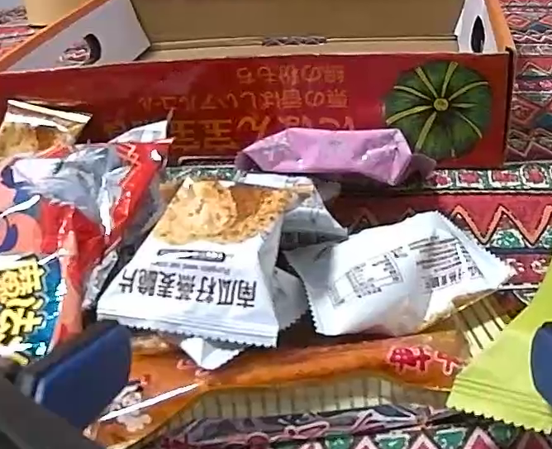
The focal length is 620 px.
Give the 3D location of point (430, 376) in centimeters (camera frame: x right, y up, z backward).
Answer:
(5.0, -5.1, -19.5)

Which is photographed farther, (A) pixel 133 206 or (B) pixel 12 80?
(B) pixel 12 80

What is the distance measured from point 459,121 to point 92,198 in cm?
19.1

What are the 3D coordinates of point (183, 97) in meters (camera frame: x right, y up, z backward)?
(-0.053, 0.071, -0.342)

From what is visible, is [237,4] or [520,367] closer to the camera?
[520,367]

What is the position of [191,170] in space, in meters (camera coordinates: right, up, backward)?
(-0.051, 0.032, -0.368)

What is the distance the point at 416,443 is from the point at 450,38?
40.8cm

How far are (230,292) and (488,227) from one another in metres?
0.146

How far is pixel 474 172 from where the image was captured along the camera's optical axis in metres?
0.330

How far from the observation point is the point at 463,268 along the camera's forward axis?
230 millimetres

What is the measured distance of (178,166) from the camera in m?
0.372

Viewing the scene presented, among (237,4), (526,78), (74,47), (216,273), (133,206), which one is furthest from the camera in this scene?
(237,4)

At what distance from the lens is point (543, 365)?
0.120 meters

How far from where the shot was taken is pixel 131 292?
209 millimetres

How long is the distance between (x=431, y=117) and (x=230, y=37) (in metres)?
0.291

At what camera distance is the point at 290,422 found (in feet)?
0.654

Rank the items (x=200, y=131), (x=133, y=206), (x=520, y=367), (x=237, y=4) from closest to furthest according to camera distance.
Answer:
(x=520, y=367)
(x=133, y=206)
(x=200, y=131)
(x=237, y=4)

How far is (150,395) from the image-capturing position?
0.626 ft

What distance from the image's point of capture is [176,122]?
0.354 metres

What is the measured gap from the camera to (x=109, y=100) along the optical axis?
0.353 metres

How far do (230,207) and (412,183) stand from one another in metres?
0.136

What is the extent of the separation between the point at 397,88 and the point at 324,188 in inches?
2.69

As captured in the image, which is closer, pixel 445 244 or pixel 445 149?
pixel 445 244
